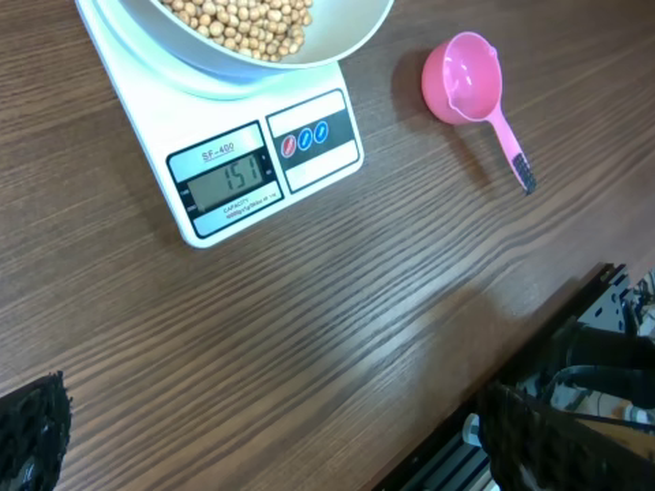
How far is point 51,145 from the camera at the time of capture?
0.232 m

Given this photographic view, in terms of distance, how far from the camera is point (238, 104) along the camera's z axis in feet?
0.889

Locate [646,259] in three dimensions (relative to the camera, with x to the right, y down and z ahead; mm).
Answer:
(425, 19, 631)

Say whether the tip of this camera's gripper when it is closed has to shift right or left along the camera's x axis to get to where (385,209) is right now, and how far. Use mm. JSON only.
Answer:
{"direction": "right", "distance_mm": 57}

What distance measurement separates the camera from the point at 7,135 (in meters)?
0.221

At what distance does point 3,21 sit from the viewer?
218 mm

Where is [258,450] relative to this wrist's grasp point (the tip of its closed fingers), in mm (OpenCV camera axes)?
(-39, 112, 216)

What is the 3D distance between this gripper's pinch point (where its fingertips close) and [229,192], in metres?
0.199

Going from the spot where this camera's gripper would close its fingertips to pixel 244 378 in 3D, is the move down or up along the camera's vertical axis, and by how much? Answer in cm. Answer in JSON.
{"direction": "down", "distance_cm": 5.8}

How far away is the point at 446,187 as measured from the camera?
41.3cm

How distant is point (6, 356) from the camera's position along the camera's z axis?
0.222 meters

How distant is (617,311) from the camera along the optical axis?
1.741ft

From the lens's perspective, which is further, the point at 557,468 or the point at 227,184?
the point at 227,184

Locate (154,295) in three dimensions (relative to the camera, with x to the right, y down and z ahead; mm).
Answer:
(-108, 31, 267)

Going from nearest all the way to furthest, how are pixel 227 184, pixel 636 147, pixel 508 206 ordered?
pixel 227 184
pixel 508 206
pixel 636 147

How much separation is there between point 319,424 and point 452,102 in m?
0.295

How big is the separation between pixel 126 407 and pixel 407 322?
23.3 centimetres

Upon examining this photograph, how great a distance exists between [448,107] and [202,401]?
0.981 feet

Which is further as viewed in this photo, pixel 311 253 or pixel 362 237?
pixel 362 237

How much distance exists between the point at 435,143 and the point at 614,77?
1.082ft

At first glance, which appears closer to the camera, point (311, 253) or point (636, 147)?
point (311, 253)

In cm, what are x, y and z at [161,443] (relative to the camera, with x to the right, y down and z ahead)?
(-10.6, 12.7, 27.2)

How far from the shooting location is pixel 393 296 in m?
0.379

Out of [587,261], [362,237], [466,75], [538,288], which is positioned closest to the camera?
[362,237]

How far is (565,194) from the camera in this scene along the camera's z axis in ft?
1.708

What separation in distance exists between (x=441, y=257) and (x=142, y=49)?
0.295 meters

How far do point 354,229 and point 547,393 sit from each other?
0.268m
